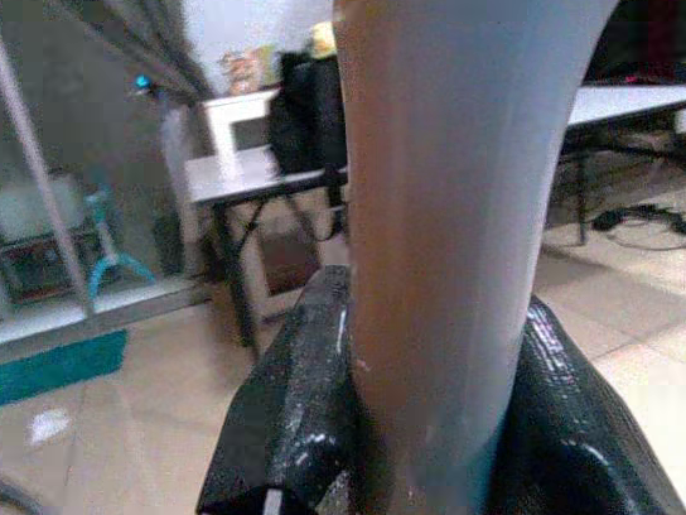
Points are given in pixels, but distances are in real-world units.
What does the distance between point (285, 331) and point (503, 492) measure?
3.5 cm

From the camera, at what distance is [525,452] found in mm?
60

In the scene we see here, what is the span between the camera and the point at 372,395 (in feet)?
0.204

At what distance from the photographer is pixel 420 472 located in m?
0.064

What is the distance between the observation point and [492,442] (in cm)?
6.3

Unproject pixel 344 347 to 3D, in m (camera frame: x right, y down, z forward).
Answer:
(0.000, 0.011, 0.066)

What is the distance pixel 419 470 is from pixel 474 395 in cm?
1.3

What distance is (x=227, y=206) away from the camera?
3.547 ft

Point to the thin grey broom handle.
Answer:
(448, 181)

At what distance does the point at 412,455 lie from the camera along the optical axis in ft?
0.205

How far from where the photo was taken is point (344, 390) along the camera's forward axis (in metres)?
0.062

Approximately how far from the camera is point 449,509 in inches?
2.64

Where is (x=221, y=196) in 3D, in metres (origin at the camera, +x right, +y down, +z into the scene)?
(-0.241, -0.121, 1.050)

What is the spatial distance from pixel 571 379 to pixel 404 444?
2.2 centimetres
